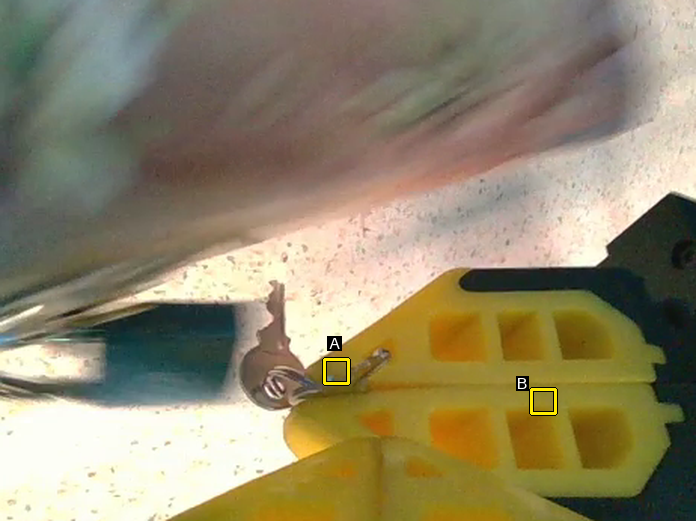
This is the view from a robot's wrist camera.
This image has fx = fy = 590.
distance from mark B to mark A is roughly 3.6 centimeters
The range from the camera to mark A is 10.4 centimeters.
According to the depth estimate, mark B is 10.1 centimeters from the camera.
